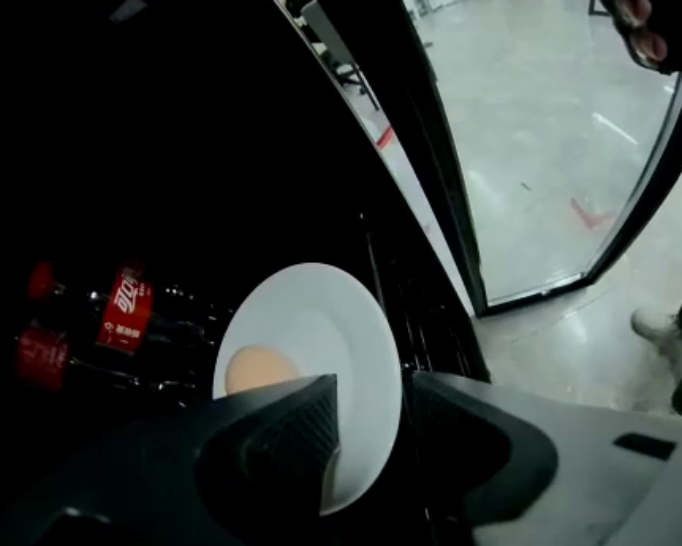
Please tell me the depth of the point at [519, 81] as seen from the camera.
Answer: 0.947 meters
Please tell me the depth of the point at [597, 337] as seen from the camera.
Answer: 0.453 meters
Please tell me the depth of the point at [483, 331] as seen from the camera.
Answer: 0.641 meters
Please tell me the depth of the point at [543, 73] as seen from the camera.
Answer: 0.876 meters
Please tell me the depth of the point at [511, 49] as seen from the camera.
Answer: 1.102 meters
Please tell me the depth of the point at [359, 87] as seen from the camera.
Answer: 1.871 meters
